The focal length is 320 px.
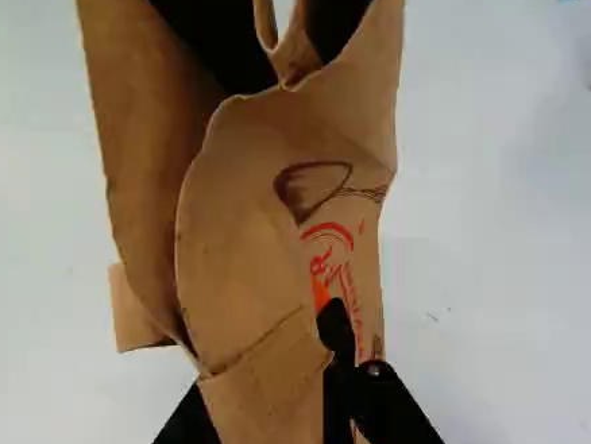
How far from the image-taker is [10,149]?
0.857 meters

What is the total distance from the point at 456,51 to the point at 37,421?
1.340 m

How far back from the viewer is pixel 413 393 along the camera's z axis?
67.7 cm

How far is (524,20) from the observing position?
2.403 feet

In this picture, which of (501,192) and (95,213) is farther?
(95,213)

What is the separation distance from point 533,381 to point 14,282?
124.1 centimetres

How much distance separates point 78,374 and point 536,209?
112.3 cm

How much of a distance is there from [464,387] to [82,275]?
92.2cm

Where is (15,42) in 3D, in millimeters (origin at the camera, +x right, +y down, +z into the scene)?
(-761, -487, 888)

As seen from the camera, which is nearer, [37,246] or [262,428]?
[262,428]

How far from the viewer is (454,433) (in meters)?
0.658

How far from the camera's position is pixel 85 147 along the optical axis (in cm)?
83.0

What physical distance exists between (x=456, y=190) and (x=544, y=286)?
0.890ft

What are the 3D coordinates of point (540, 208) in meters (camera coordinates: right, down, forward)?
(0.527, -0.028, 0.686)

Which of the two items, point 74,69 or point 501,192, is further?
point 74,69

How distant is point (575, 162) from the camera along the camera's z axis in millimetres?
686

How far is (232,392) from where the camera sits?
10.5 cm

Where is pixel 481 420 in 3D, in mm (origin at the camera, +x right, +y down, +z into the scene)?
(392, 420, 655)

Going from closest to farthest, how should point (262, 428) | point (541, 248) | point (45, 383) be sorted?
point (262, 428)
point (541, 248)
point (45, 383)

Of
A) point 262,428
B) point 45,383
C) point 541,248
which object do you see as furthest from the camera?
point 45,383

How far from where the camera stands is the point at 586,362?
0.633 meters

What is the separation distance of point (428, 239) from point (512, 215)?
0.606ft

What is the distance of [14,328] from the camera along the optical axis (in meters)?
0.806
